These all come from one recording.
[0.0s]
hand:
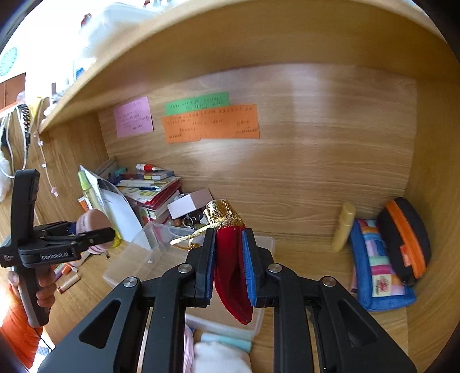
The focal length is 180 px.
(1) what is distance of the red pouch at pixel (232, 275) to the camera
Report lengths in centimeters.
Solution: Roughly 10.4 cm.
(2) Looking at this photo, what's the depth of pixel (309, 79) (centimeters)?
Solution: Roughly 22.2 cm.
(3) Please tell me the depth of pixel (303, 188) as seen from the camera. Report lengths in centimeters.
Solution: Roughly 31.9 cm.
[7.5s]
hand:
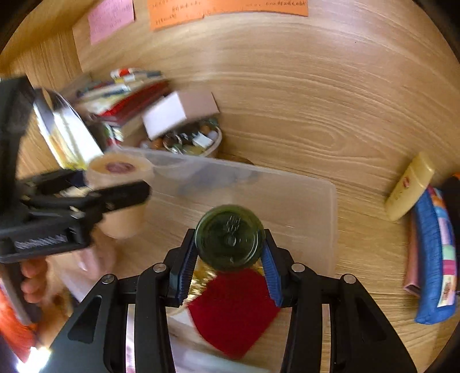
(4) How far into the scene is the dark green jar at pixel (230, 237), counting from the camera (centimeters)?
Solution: Roughly 10.2 cm.
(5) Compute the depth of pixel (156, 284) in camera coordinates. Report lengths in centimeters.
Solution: Roughly 6.4 cm.
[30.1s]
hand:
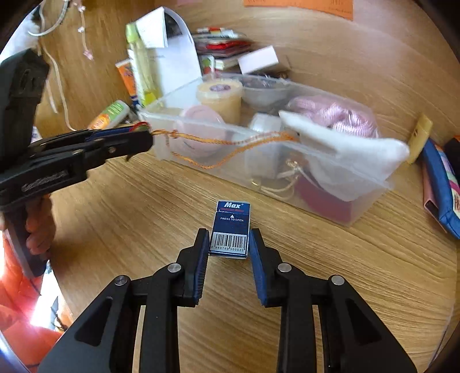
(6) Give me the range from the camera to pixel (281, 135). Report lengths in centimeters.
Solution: Roughly 12.1 cm.
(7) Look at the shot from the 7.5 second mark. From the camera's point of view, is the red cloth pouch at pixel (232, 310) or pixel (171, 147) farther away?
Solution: Pixel (171, 147).
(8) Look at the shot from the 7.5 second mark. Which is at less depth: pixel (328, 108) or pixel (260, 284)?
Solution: Pixel (260, 284).
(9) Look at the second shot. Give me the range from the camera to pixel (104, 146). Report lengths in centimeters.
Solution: Roughly 20.6 cm.
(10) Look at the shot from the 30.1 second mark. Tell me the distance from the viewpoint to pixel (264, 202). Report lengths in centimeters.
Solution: Roughly 17.9 cm.
